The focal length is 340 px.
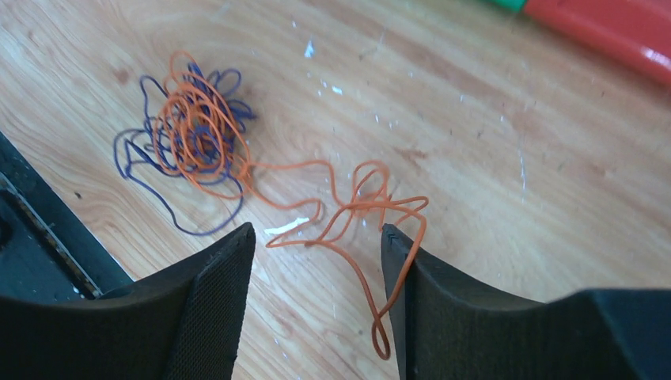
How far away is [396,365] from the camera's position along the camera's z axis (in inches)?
8.30

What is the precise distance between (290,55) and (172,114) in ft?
0.331

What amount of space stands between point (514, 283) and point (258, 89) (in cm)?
22.6

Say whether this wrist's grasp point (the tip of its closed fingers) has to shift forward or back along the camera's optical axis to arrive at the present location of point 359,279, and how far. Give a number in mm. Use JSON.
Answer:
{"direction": "forward", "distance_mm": 76}

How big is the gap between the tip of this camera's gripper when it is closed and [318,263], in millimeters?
90

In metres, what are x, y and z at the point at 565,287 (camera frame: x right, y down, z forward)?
(0.138, 0.059, 0.199)

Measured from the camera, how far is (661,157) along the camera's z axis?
20.1 cm

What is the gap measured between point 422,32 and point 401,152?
0.301ft

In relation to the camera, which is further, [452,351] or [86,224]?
[86,224]

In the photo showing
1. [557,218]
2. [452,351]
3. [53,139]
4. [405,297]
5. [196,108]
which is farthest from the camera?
[53,139]

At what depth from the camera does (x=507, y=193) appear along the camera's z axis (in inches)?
8.48

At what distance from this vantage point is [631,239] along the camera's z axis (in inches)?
7.72

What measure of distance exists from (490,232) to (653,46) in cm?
13.0

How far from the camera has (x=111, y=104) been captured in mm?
299

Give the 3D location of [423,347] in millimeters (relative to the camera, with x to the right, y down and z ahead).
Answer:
(22, 38, 80)

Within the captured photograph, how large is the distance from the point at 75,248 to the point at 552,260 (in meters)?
0.366

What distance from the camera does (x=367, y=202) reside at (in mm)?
233

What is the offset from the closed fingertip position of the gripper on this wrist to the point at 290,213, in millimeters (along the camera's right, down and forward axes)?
(-24, -1, 95)

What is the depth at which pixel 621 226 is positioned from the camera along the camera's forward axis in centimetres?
19.8

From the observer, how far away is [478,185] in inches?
8.66

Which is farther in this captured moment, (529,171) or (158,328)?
(529,171)

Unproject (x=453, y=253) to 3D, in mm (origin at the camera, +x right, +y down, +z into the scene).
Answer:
(77, 42, 216)

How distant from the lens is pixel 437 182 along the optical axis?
22.6 centimetres

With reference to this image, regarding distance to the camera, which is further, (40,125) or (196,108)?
(40,125)

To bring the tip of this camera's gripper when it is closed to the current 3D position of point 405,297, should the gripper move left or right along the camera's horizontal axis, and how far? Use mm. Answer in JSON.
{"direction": "right", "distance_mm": 27}

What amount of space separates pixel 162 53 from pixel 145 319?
0.299 metres

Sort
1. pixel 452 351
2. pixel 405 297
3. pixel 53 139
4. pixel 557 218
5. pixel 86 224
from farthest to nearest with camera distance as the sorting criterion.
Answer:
1. pixel 53 139
2. pixel 86 224
3. pixel 557 218
4. pixel 405 297
5. pixel 452 351
